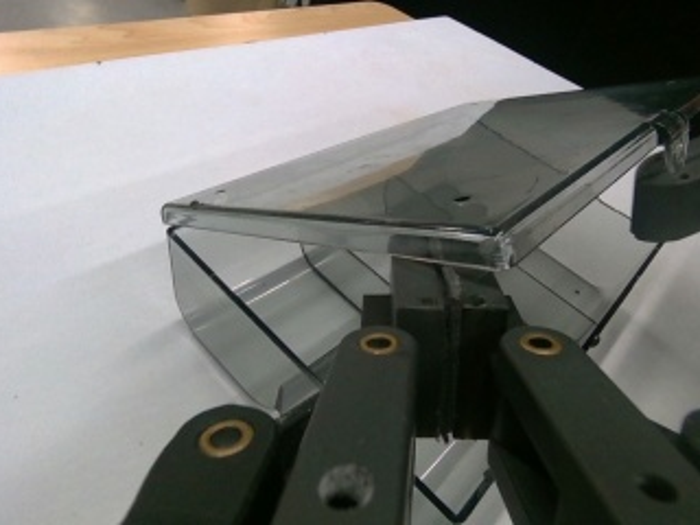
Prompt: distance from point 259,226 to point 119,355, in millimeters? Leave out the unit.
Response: 84

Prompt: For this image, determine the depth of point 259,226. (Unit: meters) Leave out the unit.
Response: 0.128

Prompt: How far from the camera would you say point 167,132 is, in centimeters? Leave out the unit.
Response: 27.5

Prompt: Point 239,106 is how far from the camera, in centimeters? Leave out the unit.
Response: 31.1

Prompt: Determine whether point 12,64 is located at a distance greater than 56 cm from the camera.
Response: no

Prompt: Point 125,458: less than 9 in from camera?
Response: yes

